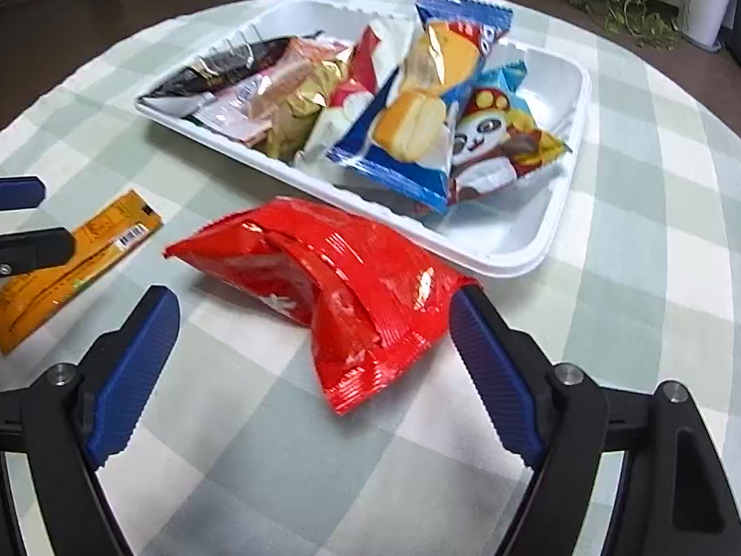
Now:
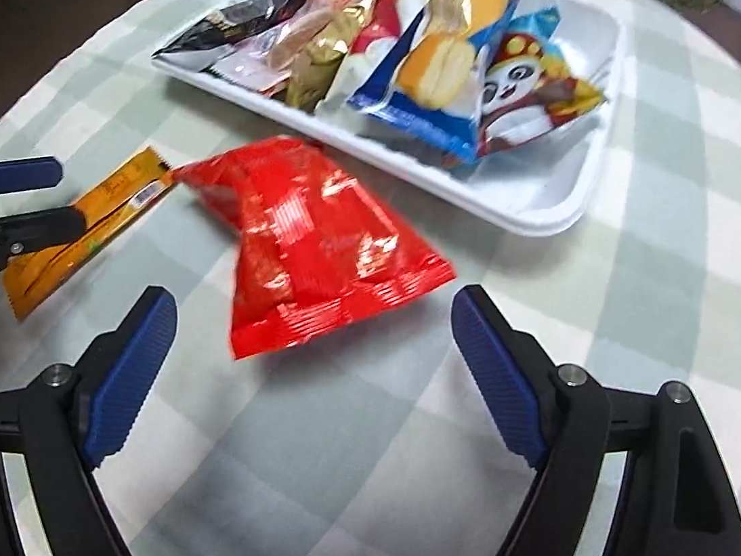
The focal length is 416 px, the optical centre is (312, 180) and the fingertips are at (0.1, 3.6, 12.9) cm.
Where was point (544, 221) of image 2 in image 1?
[510, 264]
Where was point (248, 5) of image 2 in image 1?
[230, 54]
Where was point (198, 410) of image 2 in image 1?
[187, 444]
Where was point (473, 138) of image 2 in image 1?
[443, 189]
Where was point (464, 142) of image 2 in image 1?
[435, 193]
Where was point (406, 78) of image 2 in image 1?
[382, 132]
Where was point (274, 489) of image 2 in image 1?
[265, 515]
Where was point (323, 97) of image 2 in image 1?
[301, 148]
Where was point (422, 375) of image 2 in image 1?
[400, 410]
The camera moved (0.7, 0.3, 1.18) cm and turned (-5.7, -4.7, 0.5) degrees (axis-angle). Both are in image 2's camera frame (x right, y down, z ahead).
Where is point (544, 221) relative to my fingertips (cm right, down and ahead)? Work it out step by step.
In image 1: (510, 264)
Lens distortion: too large to triangulate
Estimated depth ≈ 13.1 cm
Right of the camera ≈ 8.2 cm
Down from the camera ≈ 1.5 cm
Offset = (right, down, depth) - fingertips = (8.2, 1.5, 13.1) - (0.1, 3.6, 12.9) = (8.1, -2.1, 0.2) cm
Is that point where the fingertips would close? no
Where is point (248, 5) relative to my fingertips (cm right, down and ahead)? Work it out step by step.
In image 1: (230, 54)
Lens distortion: too large to triangulate
Estimated depth ≈ 26.1 cm
Right of the camera ≈ -4.3 cm
Down from the camera ≈ -11.9 cm
Offset = (right, down, depth) - fingertips = (-4.3, -11.9, 26.1) - (0.1, 3.6, 12.9) = (-4.4, -15.5, 13.2) cm
Is that point where the fingertips would close? no
